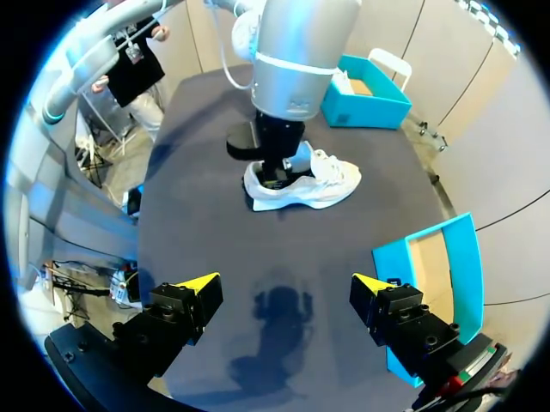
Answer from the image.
Input: Tell me how far it is between the point at (x=187, y=85) and the point at (x=163, y=120).
a) 0.802 m
b) 1.360 m
c) 0.279 m
d) 0.473 m
Output: c
Input: Tell me how far it is between the point at (x=274, y=326) and the point at (x=429, y=176).
a) 7.849 m
b) 1.964 m
c) 3.927 m
Output: b
Input: Tell me how far it is between the point at (x=434, y=182) and the point at (x=216, y=265).
a) 0.958 m
b) 1.990 m
c) 0.461 m
d) 4.135 m
Output: b
Input: between the point at (x=274, y=326) and the point at (x=434, y=182) which is further from camera
a) the point at (x=434, y=182)
b) the point at (x=274, y=326)
Output: a
Input: I want to know how far the point at (x=216, y=265) is from the camera.
a) 0.391 m
b) 0.783 m
Output: a
Input: From the viewpoint of this shot, is the point at (x=187, y=85) under 0.4 m away?
a) Yes
b) No
Output: b
Input: Compare the depth of the point at (x=429, y=176) and the point at (x=247, y=97); which is closer to the camera?
a) the point at (x=429, y=176)
b) the point at (x=247, y=97)
Output: b
